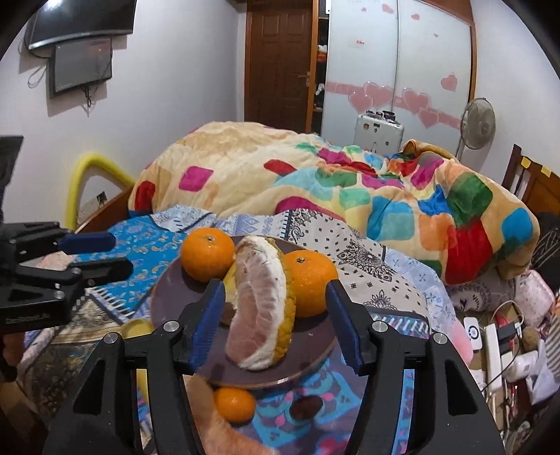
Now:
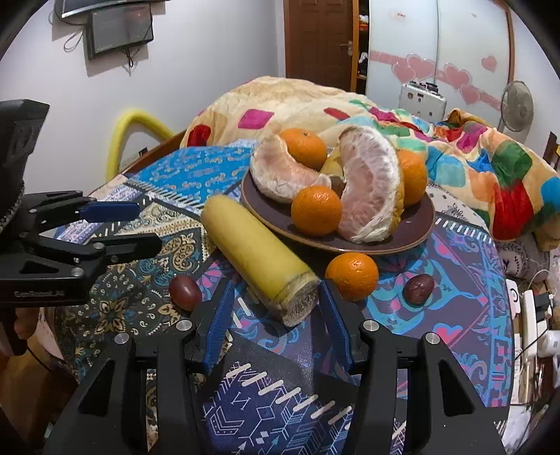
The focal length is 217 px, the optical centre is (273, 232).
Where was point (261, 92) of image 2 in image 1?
[204, 144]
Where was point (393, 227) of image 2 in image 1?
[277, 359]
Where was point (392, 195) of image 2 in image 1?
[273, 335]
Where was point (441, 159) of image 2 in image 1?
[389, 208]
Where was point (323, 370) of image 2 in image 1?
out of view
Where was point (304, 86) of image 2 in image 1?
[251, 131]
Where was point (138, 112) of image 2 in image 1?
[96, 155]
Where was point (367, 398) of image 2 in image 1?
on the gripper
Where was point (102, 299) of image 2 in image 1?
[63, 390]
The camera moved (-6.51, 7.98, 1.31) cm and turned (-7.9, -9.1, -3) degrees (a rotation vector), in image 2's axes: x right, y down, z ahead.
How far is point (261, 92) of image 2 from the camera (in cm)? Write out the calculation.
Match in image 1: (204, 144)
Lens distortion: too large to triangulate
Estimated depth: about 61.0 cm
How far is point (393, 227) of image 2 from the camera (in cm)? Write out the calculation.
Match in image 1: (277, 359)
Lens distortion: too large to triangulate
Estimated depth: about 14.1 cm
